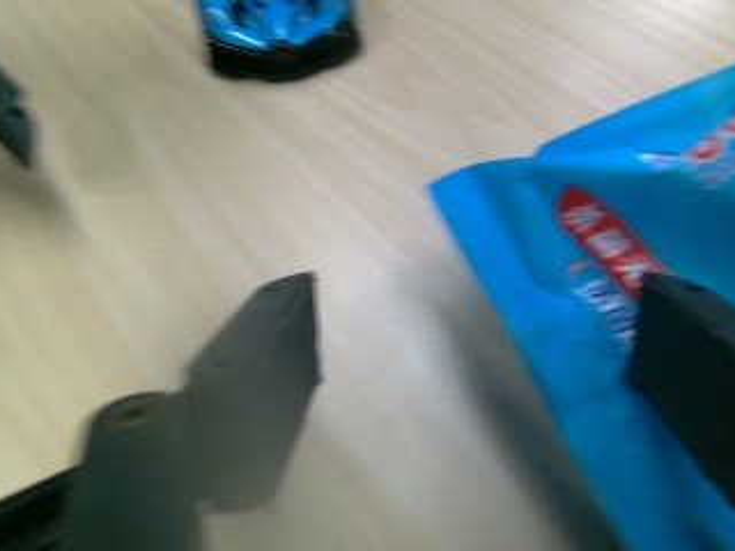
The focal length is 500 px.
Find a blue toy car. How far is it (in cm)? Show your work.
Location: (279, 40)
Endpoints: (207, 40), (359, 40)
Size in the image = 359 - 207 = 152 px
Physical size ≈ 6.2 cm
Depth = focal length × physical size / size in the image = 500 × 6.2 / 152 = 20.4 cm
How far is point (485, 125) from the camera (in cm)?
19.4
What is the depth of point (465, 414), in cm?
13.3
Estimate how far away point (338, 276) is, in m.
0.157
